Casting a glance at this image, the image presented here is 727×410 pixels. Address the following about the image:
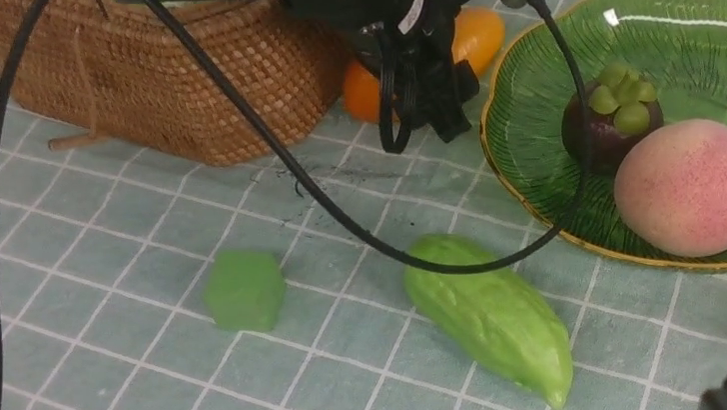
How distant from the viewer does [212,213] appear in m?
0.622

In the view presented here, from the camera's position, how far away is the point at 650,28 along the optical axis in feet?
2.058

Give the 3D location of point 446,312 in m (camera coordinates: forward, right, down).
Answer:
(0.503, 0.047, 0.060)

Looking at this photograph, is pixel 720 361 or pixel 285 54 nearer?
pixel 720 361

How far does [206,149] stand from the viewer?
631 millimetres

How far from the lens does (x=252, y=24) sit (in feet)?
1.826

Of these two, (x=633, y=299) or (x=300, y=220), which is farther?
(x=300, y=220)

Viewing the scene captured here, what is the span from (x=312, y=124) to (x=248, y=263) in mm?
145

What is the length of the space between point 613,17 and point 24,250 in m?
0.435

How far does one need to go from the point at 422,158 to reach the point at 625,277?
0.165m

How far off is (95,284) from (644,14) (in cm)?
41.3

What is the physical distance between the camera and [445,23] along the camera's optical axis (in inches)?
21.31

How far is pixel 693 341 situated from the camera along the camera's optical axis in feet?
1.624

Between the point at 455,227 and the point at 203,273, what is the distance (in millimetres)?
165

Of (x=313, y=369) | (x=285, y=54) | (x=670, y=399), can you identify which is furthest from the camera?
(x=285, y=54)

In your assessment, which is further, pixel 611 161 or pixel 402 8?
pixel 611 161

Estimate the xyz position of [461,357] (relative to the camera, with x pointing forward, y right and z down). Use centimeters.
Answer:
(51.8, 5.7, 8.8)

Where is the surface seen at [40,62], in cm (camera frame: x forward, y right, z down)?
(65.4, -22.1, -9.8)

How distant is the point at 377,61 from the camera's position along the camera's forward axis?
50.8cm

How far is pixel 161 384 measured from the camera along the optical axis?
0.543 meters

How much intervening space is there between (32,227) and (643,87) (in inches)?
16.41

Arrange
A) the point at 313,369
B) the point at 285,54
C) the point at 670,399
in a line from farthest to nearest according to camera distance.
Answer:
the point at 285,54
the point at 313,369
the point at 670,399

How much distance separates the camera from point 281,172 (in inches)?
24.99
